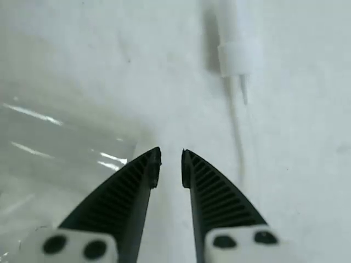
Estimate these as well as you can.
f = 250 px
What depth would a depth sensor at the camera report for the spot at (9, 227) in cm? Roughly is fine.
16 centimetres
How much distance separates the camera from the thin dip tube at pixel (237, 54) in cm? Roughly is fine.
15 centimetres
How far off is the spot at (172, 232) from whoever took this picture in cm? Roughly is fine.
17 centimetres
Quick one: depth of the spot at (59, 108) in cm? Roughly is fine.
15 centimetres
